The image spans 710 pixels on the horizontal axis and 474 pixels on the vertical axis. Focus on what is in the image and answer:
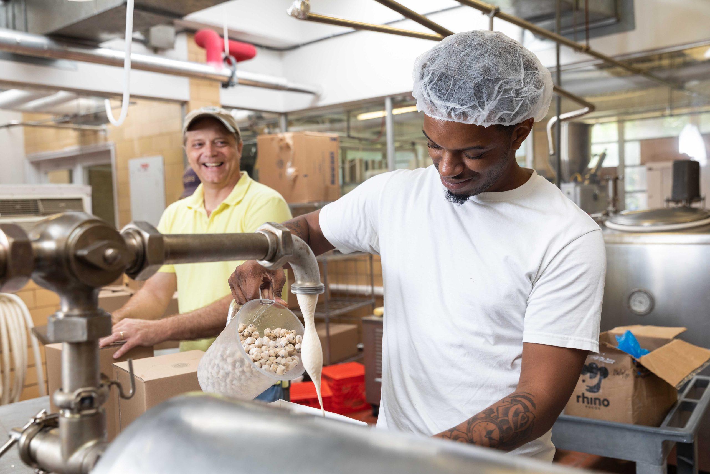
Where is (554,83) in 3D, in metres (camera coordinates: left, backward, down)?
(-1.42, -4.13, -1.09)

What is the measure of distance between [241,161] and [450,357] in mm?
3927

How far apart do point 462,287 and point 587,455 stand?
2343 millimetres

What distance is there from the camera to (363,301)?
4.77 meters

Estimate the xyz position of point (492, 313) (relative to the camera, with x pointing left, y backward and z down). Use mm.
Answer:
(-257, -1086, 144)

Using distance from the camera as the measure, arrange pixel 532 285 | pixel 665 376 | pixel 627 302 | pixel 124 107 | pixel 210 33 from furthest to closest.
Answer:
pixel 210 33
pixel 627 302
pixel 665 376
pixel 124 107
pixel 532 285

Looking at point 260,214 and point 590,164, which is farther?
point 590,164

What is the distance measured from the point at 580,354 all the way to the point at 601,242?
0.66ft

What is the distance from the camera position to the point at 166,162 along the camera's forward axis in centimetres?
476

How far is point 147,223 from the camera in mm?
570

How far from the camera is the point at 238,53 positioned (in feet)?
14.9

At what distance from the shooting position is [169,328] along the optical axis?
1.42 m

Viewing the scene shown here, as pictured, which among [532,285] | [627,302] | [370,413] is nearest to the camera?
[532,285]

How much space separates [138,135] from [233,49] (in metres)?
1.12

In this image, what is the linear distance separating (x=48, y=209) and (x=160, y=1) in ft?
5.07

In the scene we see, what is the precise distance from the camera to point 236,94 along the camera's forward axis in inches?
198

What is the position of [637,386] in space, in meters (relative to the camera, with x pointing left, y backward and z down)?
(-0.83, -1.71, 0.44)

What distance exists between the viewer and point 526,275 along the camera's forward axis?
3.48ft

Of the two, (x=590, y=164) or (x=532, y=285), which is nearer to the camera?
(x=532, y=285)

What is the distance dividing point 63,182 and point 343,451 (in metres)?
4.62

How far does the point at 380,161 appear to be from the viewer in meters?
5.07

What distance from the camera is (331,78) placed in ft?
16.6

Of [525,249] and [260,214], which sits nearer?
[525,249]
